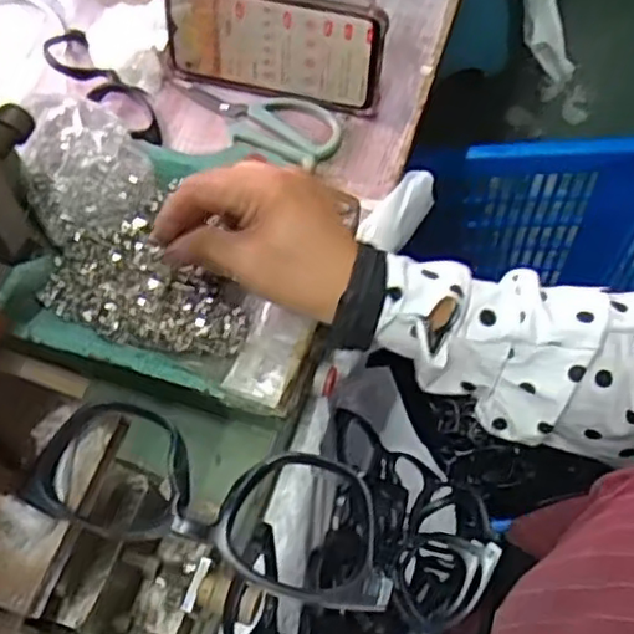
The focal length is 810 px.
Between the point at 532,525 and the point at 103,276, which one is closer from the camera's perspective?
the point at 103,276

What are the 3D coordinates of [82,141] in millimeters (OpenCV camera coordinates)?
(-143, -107, 494)

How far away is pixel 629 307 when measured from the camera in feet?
1.390

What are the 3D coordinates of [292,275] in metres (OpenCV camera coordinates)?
(-0.012, -0.021, 0.409)

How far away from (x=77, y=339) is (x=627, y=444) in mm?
306

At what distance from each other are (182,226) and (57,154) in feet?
0.381

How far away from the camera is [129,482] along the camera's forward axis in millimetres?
359

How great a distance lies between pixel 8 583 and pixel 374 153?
414 millimetres

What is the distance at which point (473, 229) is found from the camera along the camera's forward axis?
3.840 ft

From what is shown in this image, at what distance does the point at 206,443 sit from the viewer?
0.458 meters

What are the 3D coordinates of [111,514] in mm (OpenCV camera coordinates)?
(-89, 85, 349)

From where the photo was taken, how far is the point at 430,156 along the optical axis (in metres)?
1.013

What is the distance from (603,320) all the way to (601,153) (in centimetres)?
68.8

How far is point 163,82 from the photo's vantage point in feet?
2.093

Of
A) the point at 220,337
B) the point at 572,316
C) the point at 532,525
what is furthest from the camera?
the point at 532,525

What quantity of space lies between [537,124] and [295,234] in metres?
1.335

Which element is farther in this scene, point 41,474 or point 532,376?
point 532,376

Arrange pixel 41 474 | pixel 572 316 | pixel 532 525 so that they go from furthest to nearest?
pixel 532 525, pixel 572 316, pixel 41 474

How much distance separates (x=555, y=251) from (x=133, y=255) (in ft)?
2.960

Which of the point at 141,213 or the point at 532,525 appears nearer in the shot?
the point at 141,213

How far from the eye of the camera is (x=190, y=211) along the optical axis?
1.381ft

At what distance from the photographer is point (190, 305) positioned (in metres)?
0.472

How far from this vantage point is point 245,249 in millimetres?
407
